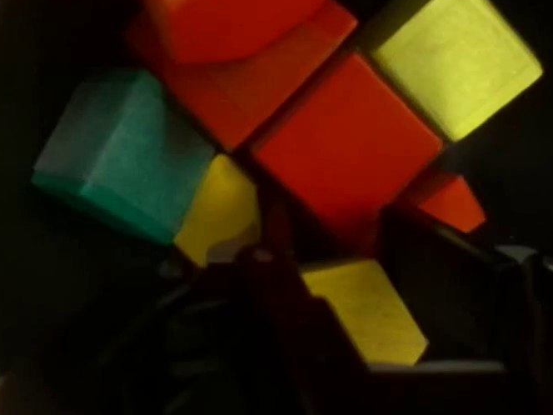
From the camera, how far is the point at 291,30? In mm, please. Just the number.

148

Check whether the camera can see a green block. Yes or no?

Yes

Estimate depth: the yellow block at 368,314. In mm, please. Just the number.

162

